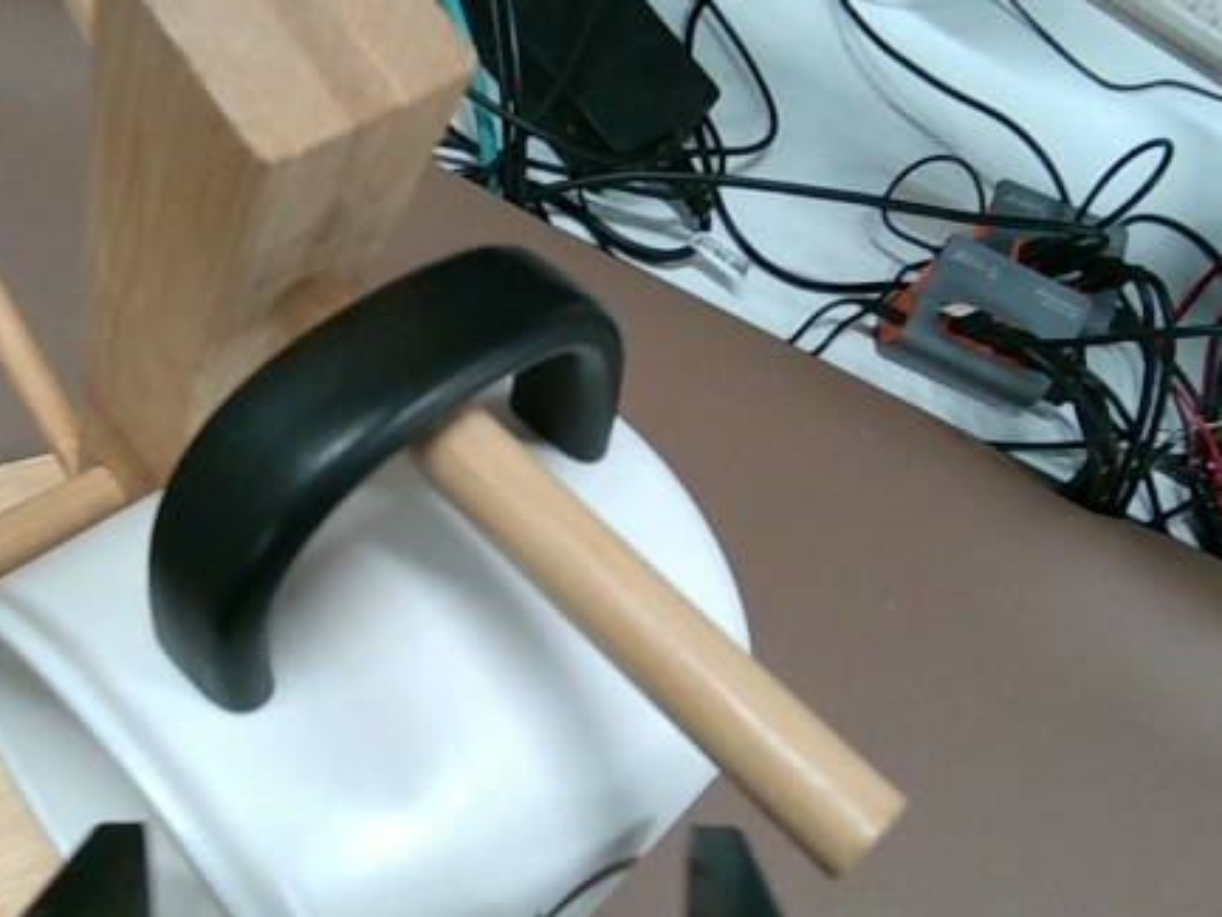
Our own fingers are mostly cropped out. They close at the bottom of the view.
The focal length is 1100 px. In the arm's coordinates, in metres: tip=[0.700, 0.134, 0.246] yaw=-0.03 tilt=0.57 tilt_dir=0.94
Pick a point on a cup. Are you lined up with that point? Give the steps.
Cup: pixel (379, 842)
Spot straight below the gripper: (417, 899)
Gap right in the image ≈ -0.019 m
Gap up in the image ≈ 0.005 m
Image right, in the arm's axes = (cos(yaw), sin(yaw)) = (cos(-0.03), sin(-0.03)) = (1.000, -0.030)
Image up, in the arm's axes = (-sin(yaw), cos(yaw)) = (0.030, 1.000)
Move = gap right × image right + gap up × image up = -0.019 × (1.000, -0.030) + 0.005 × (0.030, 1.000) = (-0.019, 0.006) m
New position = tip + move = (0.700, 0.134) + (-0.019, 0.006) = (0.681, 0.140) m
Length of the move = √((-0.019)² + 0.006²) = 0.01992 m
Lined up (within 0.02 m)? 0.01992 < 0.02, so yes
